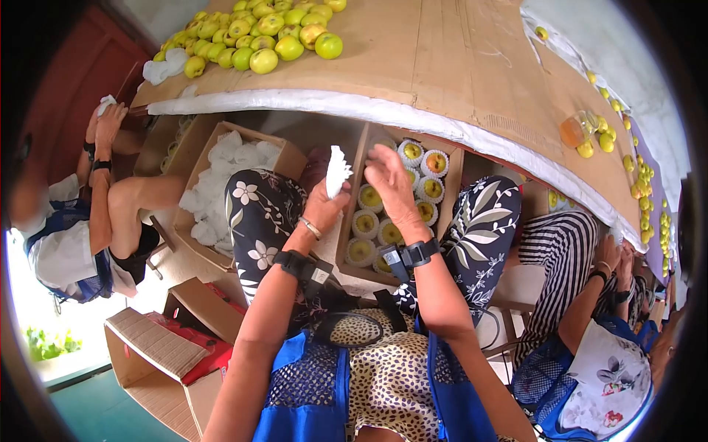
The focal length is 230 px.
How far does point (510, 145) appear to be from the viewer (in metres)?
0.350

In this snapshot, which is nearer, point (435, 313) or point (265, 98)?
point (435, 313)

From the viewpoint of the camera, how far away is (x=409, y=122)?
0.377 m

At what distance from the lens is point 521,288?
27.75 inches

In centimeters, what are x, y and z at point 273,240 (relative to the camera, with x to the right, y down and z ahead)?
(-12.8, 1.9, 35.4)

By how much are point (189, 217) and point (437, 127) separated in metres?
0.722

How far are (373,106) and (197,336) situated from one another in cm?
75.2

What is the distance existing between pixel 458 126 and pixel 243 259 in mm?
453

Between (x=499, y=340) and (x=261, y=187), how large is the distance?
938mm

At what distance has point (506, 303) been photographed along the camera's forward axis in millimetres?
699

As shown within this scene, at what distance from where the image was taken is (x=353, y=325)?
0.330 m

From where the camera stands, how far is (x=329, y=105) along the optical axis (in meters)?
0.389

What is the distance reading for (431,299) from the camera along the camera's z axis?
325 mm

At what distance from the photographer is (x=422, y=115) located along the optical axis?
36.8 centimetres

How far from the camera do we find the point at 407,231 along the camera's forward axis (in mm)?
336

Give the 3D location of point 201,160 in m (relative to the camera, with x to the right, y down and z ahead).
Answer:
(-0.476, -0.216, 0.577)

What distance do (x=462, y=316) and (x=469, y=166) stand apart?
70.5 centimetres

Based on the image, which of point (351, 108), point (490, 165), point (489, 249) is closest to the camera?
point (489, 249)

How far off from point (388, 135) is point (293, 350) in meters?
0.600

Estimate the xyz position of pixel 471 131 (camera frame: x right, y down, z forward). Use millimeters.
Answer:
(228, -186, 360)

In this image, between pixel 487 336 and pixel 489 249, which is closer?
pixel 489 249

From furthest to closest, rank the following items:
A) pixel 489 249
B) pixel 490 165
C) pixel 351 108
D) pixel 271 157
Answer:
pixel 490 165, pixel 271 157, pixel 351 108, pixel 489 249

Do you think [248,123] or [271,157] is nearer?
[271,157]
